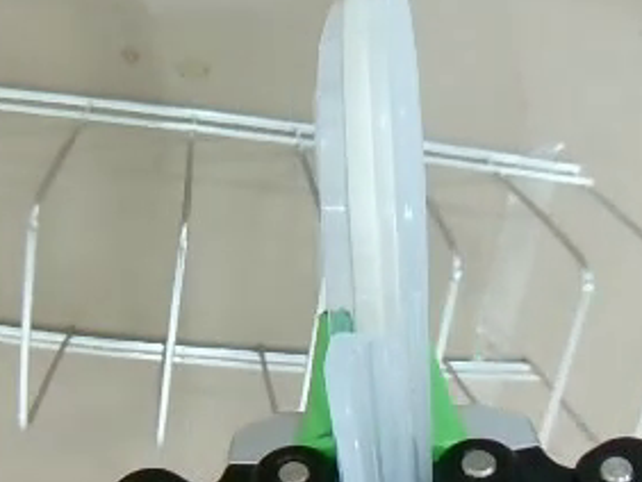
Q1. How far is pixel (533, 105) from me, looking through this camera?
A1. 30.5 centimetres.

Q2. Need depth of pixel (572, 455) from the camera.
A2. Its depth is about 35.6 centimetres.

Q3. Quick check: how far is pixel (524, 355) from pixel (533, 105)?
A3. Around 10.7 centimetres.

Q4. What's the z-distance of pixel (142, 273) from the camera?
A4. The depth is 30.8 centimetres.

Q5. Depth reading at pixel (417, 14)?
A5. Somewhere near 28.8 centimetres.

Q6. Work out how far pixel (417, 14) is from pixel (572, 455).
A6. approx 20.7 centimetres

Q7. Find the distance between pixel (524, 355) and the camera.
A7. It's roughly 34.1 centimetres from the lens.

